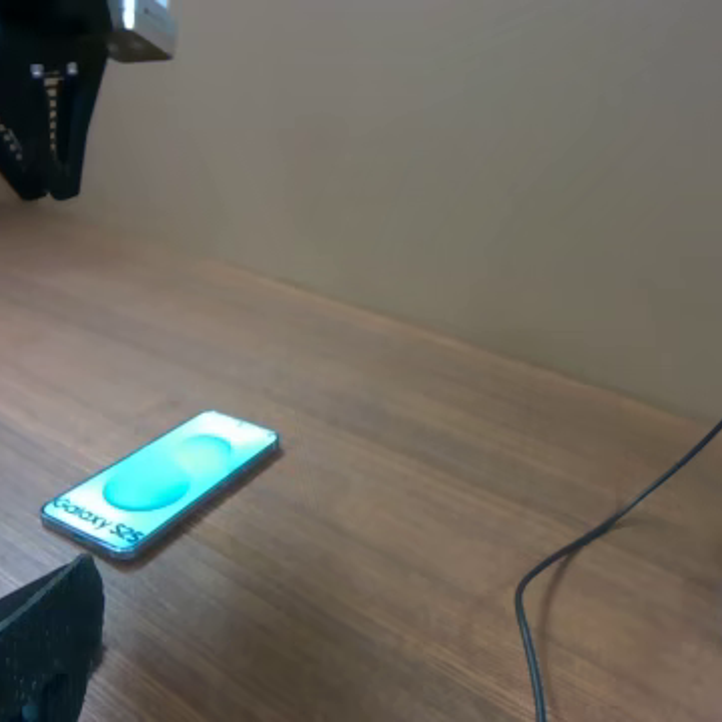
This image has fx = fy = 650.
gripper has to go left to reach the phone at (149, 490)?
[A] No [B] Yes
B
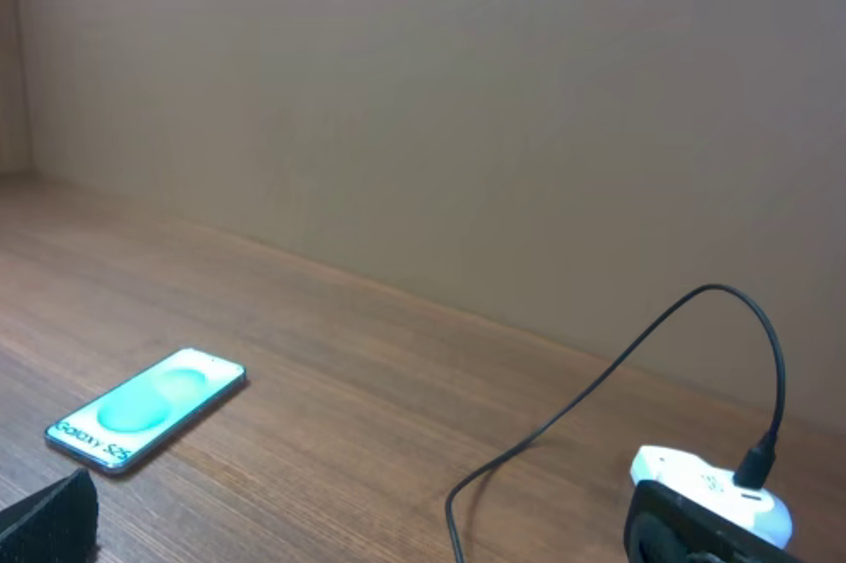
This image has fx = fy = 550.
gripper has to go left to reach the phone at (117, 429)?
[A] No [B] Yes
B
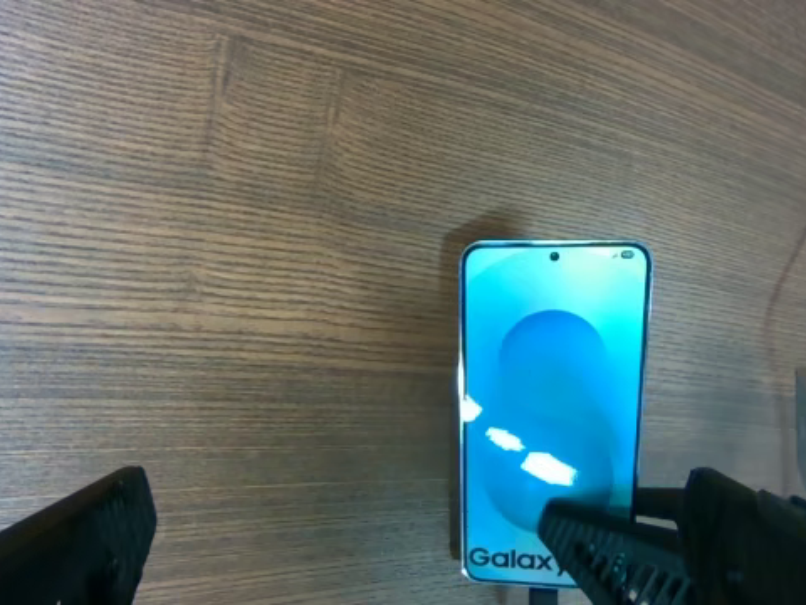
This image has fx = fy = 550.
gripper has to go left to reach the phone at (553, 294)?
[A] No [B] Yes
A
